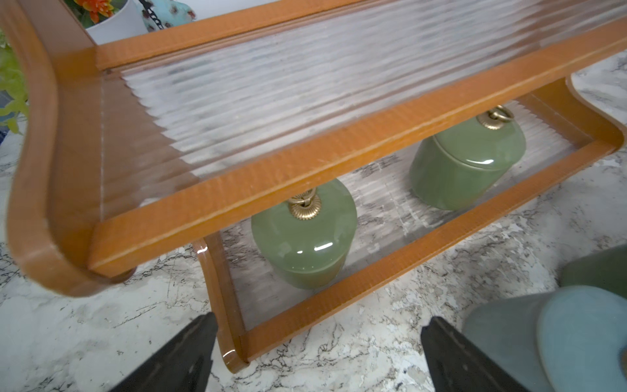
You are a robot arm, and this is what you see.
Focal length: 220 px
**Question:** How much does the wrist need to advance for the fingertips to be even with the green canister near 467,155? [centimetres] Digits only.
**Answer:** 11.1

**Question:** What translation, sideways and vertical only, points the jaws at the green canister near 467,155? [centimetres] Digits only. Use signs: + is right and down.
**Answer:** 12.2, -3.7

